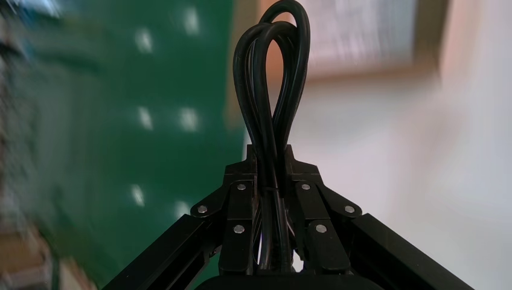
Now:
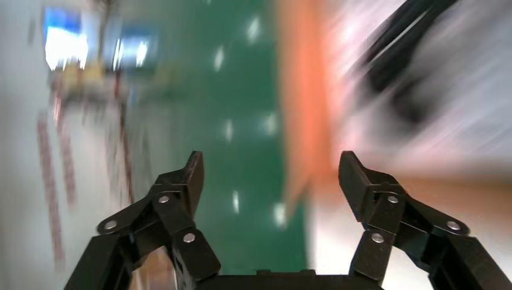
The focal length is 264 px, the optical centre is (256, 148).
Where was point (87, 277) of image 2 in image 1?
on the gripper
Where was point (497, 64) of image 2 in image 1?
[372, 33]
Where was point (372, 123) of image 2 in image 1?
hidden
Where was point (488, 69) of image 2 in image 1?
[367, 35]
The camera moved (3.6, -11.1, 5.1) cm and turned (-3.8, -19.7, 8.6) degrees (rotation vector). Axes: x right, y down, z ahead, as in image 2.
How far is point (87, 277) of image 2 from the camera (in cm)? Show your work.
In image 1: it moves with the camera, so can't triangulate
Estimated depth: about 7.7 cm
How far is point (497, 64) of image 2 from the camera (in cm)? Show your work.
In image 1: (372, 33)
Lens distortion: small
Without the rotation = (372, 33) rotated by (3.8, 19.7, -8.6) degrees = (485, -50)
Parallax in y = -50 - 64 = -114 px
Pixels from centre = -50 - 148 = -198 px
Depth = (focal length * move down - pixels from centre * move ahead) / parallax = (264 * (-11.1) - (-198) * 5.1) / (-114) = (-2930.4 - (-1009.8)) / (-114) = -1920.6 / (-114) = 16.8 cm
